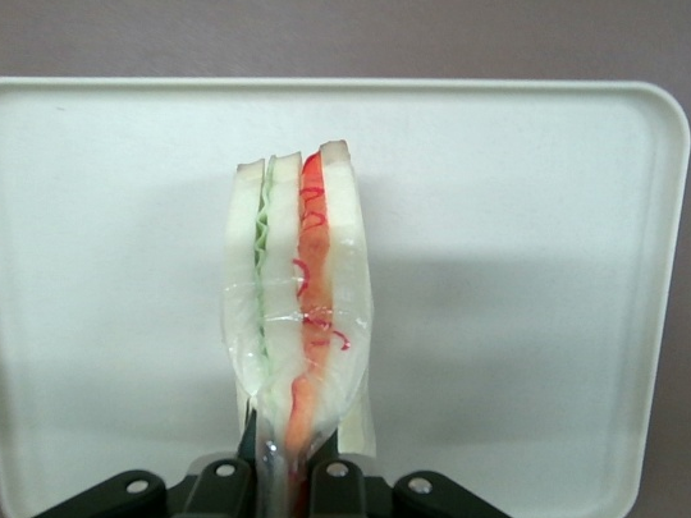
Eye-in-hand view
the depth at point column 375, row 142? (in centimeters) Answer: 26.4 centimeters
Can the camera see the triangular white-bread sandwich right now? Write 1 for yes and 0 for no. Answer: 1
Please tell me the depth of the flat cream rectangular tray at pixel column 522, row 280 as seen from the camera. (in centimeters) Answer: 28.2 centimeters
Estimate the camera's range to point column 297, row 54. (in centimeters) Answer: 25.5 centimeters
